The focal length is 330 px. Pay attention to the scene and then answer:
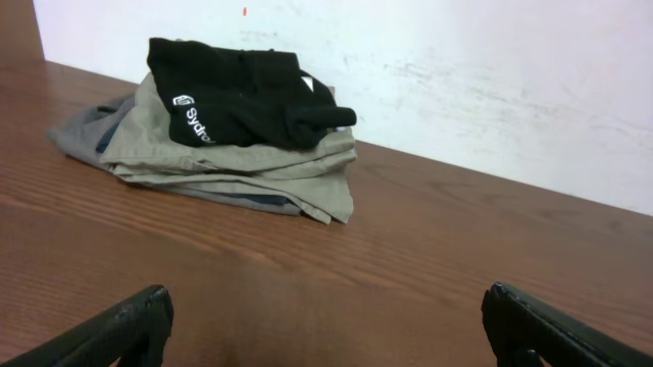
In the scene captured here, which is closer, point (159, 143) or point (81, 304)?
point (81, 304)

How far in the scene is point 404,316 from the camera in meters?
0.31

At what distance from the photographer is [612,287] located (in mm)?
422

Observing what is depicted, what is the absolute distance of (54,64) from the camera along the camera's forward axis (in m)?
0.59

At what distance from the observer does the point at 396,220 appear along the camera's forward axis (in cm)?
43.6

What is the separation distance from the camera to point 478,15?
50.6 centimetres

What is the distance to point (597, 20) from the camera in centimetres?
49.8

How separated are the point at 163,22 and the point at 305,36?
24.3 cm

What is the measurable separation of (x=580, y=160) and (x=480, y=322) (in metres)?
0.47

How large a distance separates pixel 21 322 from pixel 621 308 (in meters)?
0.59

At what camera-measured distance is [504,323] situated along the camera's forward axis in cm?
8.6

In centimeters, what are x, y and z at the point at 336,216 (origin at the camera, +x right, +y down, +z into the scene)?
(0.8, 3.8, 39.3)

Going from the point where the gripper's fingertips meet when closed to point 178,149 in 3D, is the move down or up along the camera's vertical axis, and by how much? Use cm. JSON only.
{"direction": "up", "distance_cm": 7.1}

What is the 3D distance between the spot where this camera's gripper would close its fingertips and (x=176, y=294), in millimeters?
226

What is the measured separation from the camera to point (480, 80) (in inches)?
21.80

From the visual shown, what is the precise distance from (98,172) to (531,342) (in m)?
0.44

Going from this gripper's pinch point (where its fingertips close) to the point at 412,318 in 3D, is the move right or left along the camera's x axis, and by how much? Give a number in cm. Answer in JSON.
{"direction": "right", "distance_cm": 7.9}

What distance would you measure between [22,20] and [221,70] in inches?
16.80

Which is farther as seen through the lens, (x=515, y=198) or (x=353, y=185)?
(x=515, y=198)

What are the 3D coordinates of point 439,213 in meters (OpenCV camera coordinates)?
(0.158, 0.042, 0.476)

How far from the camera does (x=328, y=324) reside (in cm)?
28.4

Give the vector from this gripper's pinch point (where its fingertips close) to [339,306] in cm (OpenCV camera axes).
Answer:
(1.0, 7.7, 20.6)

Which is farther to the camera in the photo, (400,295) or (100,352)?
(400,295)

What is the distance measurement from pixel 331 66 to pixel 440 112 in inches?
8.21

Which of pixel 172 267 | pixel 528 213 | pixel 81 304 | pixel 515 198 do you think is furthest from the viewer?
pixel 515 198

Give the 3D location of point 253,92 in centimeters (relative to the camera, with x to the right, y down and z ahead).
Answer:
(-9.4, -11.4, 41.0)

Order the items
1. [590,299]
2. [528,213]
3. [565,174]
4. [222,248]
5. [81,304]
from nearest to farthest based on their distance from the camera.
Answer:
[81,304] → [222,248] → [590,299] → [528,213] → [565,174]
